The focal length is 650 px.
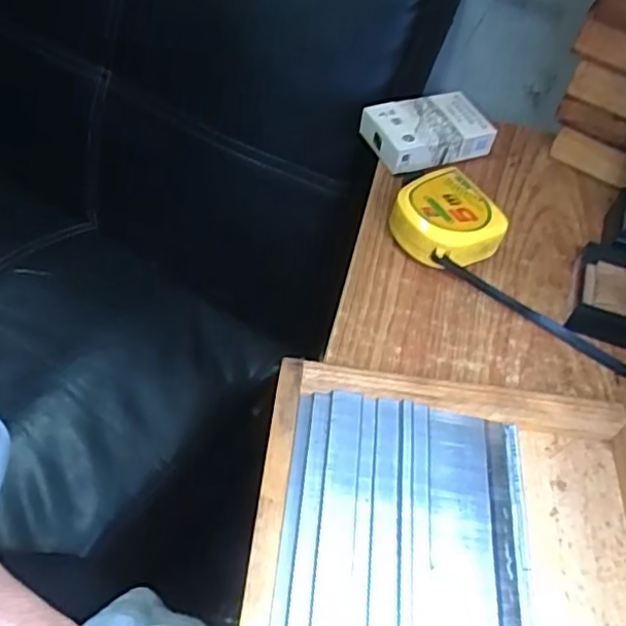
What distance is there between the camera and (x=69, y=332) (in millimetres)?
796

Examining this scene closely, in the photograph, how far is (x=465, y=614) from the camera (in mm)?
292

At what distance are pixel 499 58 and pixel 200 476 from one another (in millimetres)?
554

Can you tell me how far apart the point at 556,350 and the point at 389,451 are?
0.458 feet

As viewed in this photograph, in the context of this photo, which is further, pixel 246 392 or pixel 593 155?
pixel 246 392

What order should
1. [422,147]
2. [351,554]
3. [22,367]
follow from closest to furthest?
[351,554]
[422,147]
[22,367]

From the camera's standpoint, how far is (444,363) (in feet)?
1.273

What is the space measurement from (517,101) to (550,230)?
31.5 cm

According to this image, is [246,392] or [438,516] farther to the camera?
[246,392]

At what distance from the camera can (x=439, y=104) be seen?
0.510 m

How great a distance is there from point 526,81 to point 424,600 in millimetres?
585

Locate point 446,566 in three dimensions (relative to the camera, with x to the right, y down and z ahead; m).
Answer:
(0.062, 0.118, 0.303)

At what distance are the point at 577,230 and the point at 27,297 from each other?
25.68 inches

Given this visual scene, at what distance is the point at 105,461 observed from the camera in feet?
2.313

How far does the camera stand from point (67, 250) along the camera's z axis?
2.875 ft

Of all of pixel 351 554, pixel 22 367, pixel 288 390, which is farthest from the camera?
pixel 22 367

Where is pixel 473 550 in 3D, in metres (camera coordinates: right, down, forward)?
(0.077, 0.113, 0.310)

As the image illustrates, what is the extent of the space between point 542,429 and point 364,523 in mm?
119

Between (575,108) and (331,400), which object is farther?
(575,108)

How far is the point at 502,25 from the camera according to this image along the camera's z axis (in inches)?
26.42

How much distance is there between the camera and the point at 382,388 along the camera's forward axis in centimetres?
34.6

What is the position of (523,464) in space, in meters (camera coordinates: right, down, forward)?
(0.112, 0.081, 0.347)

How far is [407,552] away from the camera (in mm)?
304
